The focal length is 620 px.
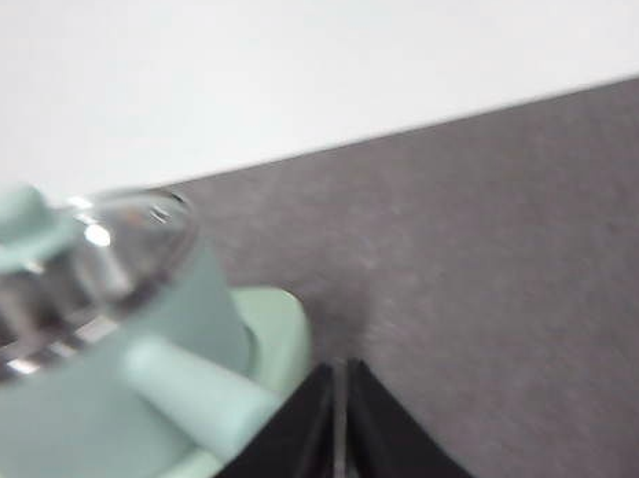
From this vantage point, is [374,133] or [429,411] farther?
[374,133]

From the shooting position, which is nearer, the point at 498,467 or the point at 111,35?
the point at 498,467

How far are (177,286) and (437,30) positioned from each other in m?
0.510

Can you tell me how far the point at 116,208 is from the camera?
0.369 meters

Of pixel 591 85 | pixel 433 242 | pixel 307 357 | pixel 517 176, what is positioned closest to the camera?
pixel 307 357

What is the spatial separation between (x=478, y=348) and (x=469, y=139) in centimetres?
33.5

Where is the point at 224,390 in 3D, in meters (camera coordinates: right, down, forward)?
(-0.035, 0.057, 0.232)

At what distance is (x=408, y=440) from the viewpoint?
90mm

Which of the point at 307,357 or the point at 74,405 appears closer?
the point at 74,405

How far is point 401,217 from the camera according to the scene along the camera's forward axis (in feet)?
1.848

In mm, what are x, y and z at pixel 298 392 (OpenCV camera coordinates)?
(-4, 27, 108)

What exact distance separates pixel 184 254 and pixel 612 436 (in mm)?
228

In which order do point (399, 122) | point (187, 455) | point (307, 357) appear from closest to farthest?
point (187, 455) < point (307, 357) < point (399, 122)

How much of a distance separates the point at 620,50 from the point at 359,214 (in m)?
0.343

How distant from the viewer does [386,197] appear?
60.8 centimetres

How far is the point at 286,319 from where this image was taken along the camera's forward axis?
38.3cm

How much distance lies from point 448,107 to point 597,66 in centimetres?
16.4

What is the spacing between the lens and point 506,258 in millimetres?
458

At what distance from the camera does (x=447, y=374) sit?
376 millimetres

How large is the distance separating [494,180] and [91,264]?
0.374m

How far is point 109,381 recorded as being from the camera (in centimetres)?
27.3

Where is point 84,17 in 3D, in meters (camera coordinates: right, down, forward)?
(-0.282, -0.267, 0.754)

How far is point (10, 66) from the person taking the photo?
802 mm
